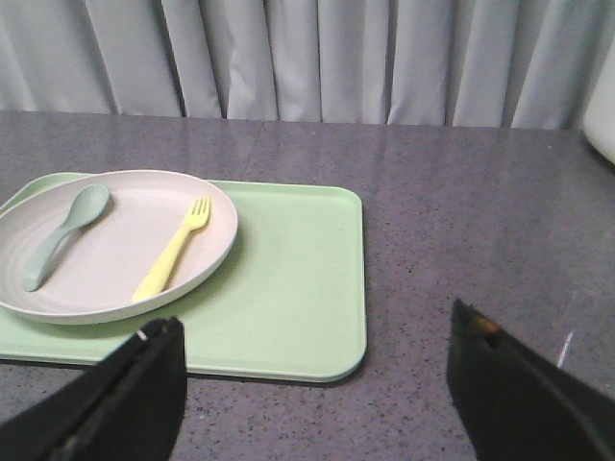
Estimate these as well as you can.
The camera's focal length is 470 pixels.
**Please find the distance between the plate at [106, 258] and the gripper's fingertips. Use centimeters.**
about 37.9 cm

**In which lateral direction, left or right, does the light-green tray at [279, 314] sit relative to the gripper?**
left

**Is the fork at [155, 282] leftward or rightward of the gripper?**
left

**How far must the end effector move forward until its tips are level with the light-green tray at [279, 314] (centimeters)?**
about 23.6 cm

